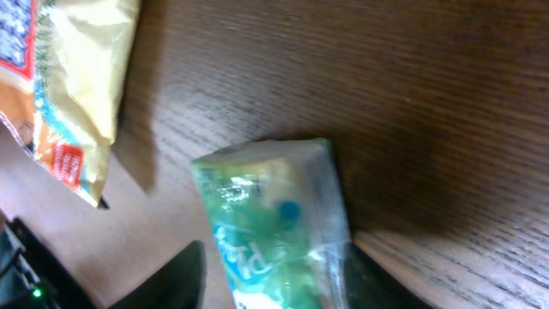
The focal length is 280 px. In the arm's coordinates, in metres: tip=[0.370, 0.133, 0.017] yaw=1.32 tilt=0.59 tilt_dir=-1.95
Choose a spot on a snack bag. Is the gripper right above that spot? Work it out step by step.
Snack bag: at (268, 180)
Where the gripper would land: (271, 255)
Gap right in the image ≈ 0.001 m
Gap up in the image ≈ 0.030 m
Image right, in the arm's axes = (cos(yaw), sin(yaw)) = (cos(1.32), sin(1.32)) = (0.248, 0.969)
Image up, in the arm's axes = (-sin(yaw), cos(yaw)) = (-0.969, 0.248)
Move = gap right × image right + gap up × image up = 0.001 × (0.248, 0.969) + 0.030 × (-0.969, 0.248) = (-0.029, 0.008) m
New position = tip + move = (0.370, 0.133) + (-0.029, 0.008) = (0.341, 0.141) m
Length of the move = √((-0.029)² + 0.008²) = 0.030 m
Lined up (within 0.02 m)? 0.030 ≥ 0.02, so no
